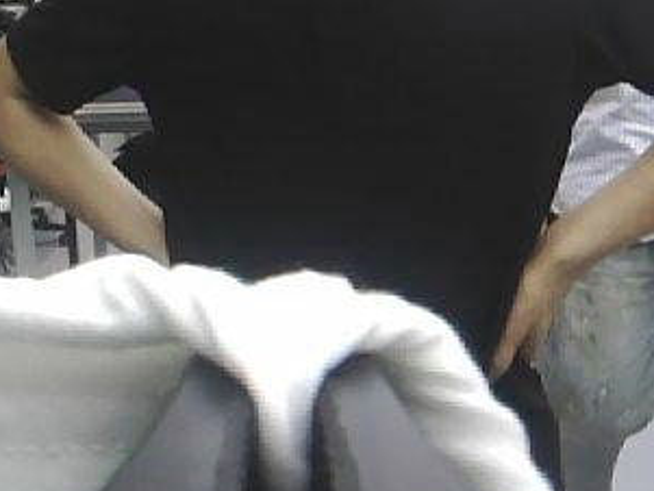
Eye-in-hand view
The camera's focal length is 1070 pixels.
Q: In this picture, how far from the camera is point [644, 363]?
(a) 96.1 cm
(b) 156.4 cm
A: b
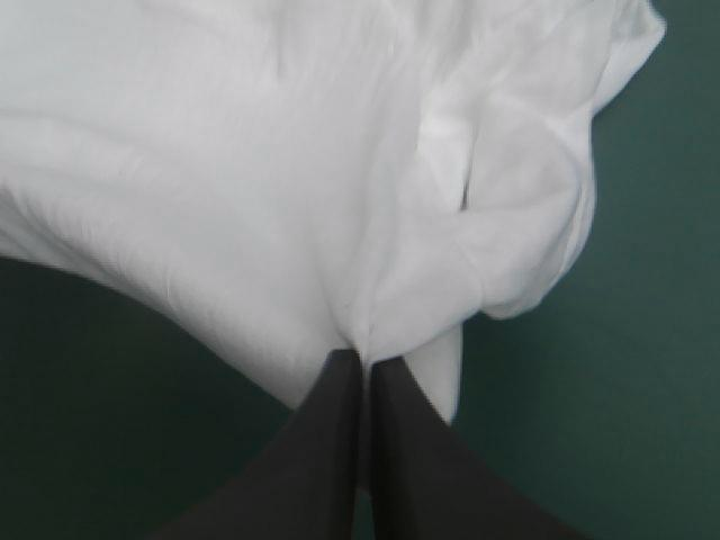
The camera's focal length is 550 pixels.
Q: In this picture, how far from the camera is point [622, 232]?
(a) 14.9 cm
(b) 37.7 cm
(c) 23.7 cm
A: c
